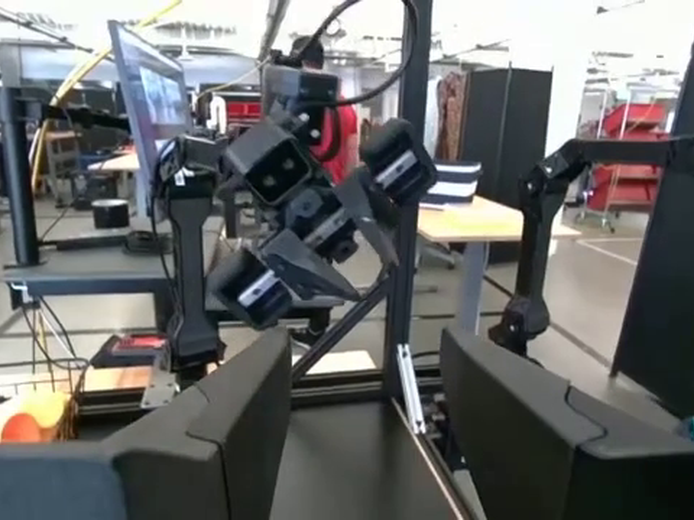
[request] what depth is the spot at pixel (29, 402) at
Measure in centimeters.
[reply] 57 centimeters.
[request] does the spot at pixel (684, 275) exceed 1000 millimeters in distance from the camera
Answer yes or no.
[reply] Yes.
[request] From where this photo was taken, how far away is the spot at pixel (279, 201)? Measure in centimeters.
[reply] 35 centimeters.
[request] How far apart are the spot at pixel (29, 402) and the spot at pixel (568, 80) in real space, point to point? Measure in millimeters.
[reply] 4984 millimeters.
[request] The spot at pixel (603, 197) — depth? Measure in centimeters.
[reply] 553 centimeters.
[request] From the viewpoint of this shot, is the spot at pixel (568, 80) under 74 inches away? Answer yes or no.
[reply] No.
